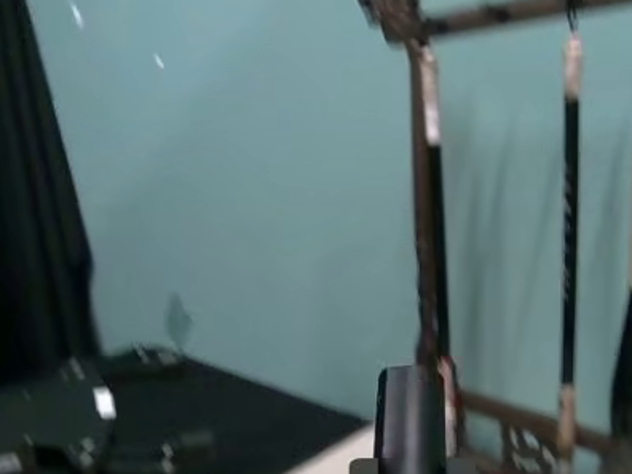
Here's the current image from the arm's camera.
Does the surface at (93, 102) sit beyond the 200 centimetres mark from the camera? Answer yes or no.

No

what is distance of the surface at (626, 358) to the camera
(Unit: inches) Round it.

11

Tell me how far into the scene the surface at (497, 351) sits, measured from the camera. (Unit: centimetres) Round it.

49

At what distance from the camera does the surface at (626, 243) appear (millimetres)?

397

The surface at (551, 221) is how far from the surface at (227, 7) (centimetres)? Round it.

38

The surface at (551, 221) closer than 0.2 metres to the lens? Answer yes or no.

No

